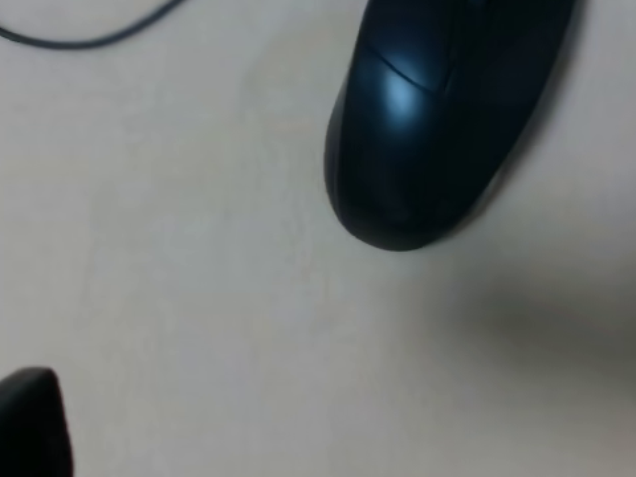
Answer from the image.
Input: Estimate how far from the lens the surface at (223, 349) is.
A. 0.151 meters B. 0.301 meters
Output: B
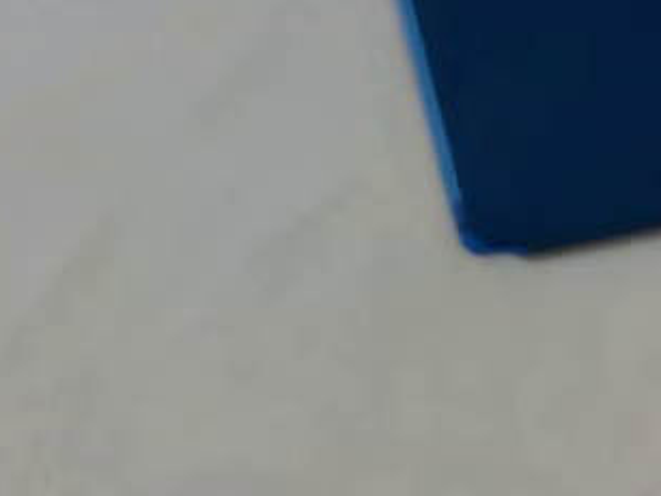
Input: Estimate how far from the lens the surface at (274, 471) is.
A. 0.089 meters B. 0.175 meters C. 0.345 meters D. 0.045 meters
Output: C
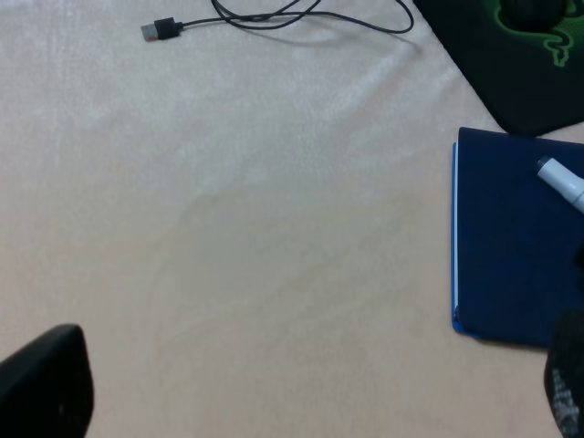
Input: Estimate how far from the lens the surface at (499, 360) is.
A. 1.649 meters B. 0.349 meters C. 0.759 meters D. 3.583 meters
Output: B
